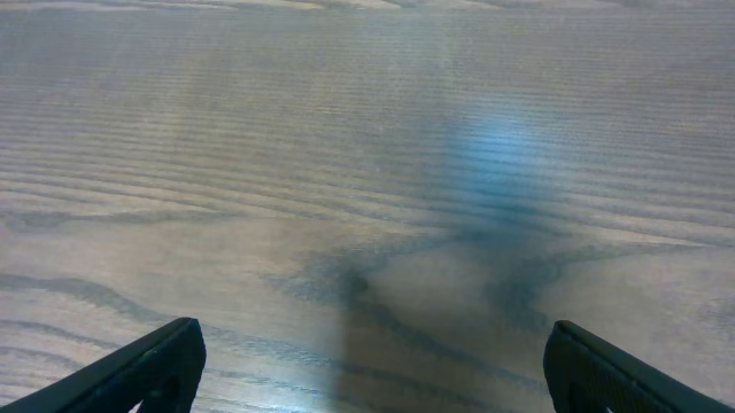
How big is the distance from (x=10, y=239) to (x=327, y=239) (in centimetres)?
20.5

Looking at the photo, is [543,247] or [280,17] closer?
[543,247]

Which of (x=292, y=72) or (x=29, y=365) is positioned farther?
(x=292, y=72)

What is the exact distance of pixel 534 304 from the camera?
0.19m

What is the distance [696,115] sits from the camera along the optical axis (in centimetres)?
22.3

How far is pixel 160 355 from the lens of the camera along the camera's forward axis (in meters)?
0.08

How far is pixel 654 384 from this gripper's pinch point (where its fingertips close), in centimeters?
5.9

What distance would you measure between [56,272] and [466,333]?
24.0 cm

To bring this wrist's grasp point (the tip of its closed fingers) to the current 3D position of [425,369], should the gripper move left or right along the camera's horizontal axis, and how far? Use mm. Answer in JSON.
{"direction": "right", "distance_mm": 28}

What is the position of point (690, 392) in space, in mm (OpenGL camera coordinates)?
(52, -30, -60)

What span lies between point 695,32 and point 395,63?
20.1 cm

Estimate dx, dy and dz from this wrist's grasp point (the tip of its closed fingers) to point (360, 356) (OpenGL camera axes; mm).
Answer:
(-4, -41, -91)

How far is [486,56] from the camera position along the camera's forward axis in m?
0.26

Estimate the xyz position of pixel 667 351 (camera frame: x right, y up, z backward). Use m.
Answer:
(0.140, -0.068, -0.174)

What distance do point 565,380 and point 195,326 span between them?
9.0 centimetres

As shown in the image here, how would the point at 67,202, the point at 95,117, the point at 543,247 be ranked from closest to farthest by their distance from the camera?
the point at 543,247 < the point at 67,202 < the point at 95,117

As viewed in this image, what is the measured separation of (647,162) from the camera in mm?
214

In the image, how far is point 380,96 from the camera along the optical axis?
25.1cm

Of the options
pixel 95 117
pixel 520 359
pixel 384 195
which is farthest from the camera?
pixel 95 117

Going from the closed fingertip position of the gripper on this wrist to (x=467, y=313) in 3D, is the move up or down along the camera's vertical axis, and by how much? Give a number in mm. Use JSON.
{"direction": "down", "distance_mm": 21}

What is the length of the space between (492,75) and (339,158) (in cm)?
11.8

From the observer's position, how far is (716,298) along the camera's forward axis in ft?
0.59

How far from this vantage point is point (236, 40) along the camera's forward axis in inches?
11.35

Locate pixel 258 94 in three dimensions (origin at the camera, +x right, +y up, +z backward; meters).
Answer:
(-0.079, 0.080, -0.263)

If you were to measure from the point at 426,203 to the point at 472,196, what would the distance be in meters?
0.03

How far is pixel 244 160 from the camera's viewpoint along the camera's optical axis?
0.792 ft

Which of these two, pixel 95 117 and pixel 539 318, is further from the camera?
pixel 95 117
